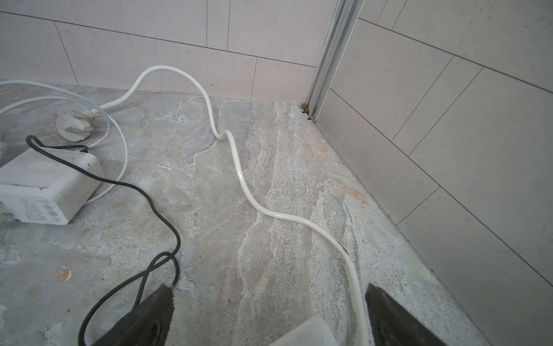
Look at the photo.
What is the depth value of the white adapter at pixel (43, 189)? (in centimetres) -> Roughly 14.3 centimetres.
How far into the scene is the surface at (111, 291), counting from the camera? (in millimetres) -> Close to 133 millimetres.
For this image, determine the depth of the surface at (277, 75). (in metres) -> Approximately 0.450 metres.
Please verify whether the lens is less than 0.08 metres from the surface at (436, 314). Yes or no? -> No
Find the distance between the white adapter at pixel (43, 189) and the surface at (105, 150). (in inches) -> The distance is about 3.9 inches.
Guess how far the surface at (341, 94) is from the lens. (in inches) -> Its depth is about 17.1 inches.
